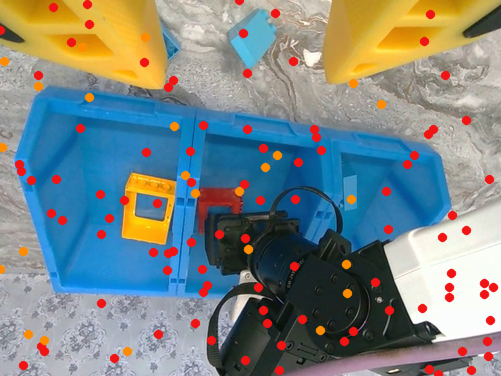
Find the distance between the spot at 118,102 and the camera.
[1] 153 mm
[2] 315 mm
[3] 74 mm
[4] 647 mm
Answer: [2] 315 mm
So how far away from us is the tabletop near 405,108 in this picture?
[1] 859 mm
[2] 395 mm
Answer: [2] 395 mm
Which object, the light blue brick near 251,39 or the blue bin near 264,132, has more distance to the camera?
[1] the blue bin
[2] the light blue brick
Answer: [1] the blue bin
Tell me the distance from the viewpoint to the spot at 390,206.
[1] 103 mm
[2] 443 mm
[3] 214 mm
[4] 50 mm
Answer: [2] 443 mm
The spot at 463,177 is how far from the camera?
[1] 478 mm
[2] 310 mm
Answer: [1] 478 mm
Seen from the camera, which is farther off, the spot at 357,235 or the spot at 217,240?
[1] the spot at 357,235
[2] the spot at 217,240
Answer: [1] the spot at 357,235
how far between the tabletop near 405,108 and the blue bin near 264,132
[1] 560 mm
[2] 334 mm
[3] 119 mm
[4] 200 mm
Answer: [4] 200 mm
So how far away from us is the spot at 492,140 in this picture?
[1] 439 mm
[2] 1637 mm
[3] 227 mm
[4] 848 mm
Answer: [1] 439 mm
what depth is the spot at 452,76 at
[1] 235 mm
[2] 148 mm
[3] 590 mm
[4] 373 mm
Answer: [4] 373 mm
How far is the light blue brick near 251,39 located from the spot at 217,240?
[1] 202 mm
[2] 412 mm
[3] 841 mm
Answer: [1] 202 mm
